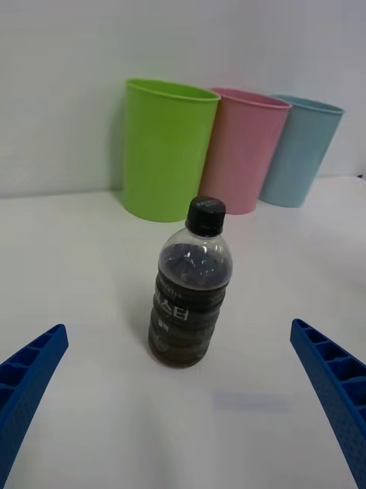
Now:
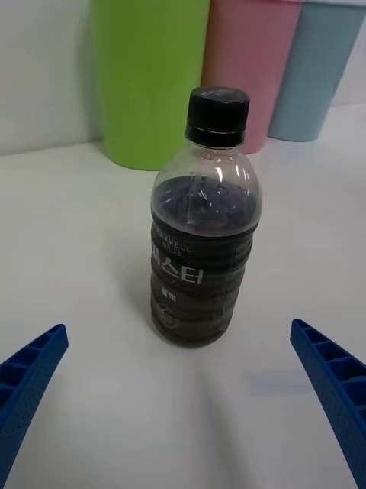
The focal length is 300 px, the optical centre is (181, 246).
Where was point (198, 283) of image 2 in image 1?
[185, 319]
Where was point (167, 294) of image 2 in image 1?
[162, 325]
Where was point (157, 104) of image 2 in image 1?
[169, 172]
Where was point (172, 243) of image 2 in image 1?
[170, 290]
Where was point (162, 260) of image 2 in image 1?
[161, 301]
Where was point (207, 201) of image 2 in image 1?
[195, 267]
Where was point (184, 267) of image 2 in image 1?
[175, 307]
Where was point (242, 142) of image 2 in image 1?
[220, 232]
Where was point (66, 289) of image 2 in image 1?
[84, 314]
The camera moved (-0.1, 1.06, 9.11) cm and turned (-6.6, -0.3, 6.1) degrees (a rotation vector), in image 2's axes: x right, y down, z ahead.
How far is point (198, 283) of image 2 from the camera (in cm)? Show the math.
Match in image 1: (185, 319)
Lens distortion: small
Without the rotation = (185, 319) rotated by (6.6, 0.3, -6.1) degrees = (192, 282)
Shift in x = 192 - 198 = -6 px, too small to triangulate
Depth by eye ≈ 18.7 cm
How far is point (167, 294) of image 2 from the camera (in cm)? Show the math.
Match in image 1: (162, 325)
Lens distortion: small
Without the rotation = (162, 325) rotated by (6.6, 0.3, -6.1) degrees = (170, 290)
Shift in y = 290 - 294 = -4 px, too small to triangulate
Depth by eye ≈ 20.6 cm
